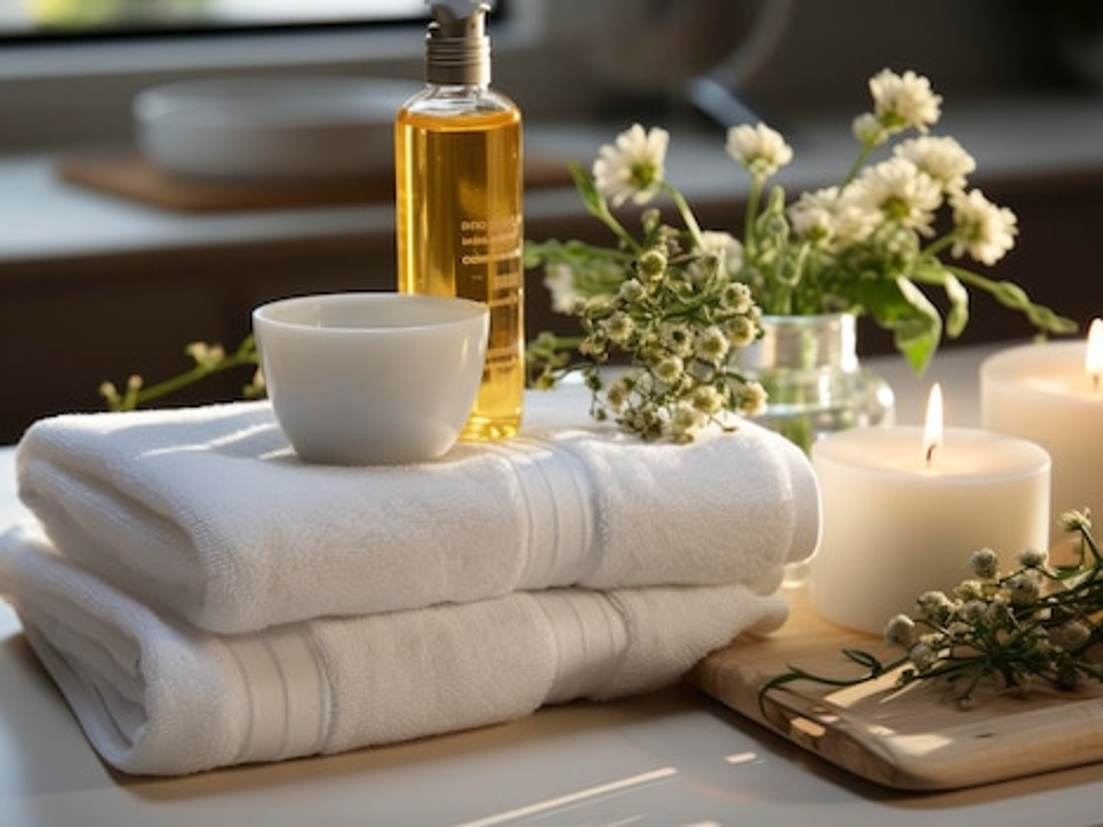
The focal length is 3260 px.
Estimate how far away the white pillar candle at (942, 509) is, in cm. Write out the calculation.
Opposite edges: (814, 607), (1048, 454)
Actual span ~ 8.5 cm
Span in pixels = sqrt((1048 - 814)**2 + (607 - 454)**2) = 280 px
Distance from the camera = focal length * actual span / span in pixels = 3260 * 8.5 / 280 = 99.0 cm
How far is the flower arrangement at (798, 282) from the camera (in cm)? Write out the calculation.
Opposite edges: (545, 333), (1069, 333)
Actual span ~ 17.8 cm
Span in pixels = 1069 - 545 = 524 px
Distance from the camera = focal length * actual span / span in pixels = 3260 * 17.8 / 524 = 110.7 cm
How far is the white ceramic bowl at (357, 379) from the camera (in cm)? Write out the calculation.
Opposite edges: (253, 335), (489, 335)
Actual span ~ 6.8 cm
Span in pixels = 489 - 253 = 236 px
Distance from the camera = focal length * actual span / span in pixels = 3260 * 6.8 / 236 = 93.9 cm
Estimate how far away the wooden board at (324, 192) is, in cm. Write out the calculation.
Opposite edges: (59, 176), (569, 182)
Actual span ~ 28.1 cm
Span in pixels = sqrt((569 - 59)**2 + (182 - 176)**2) = 510 px
Distance from the camera = focal length * actual span / span in pixels = 3260 * 28.1 / 510 = 179.6 cm
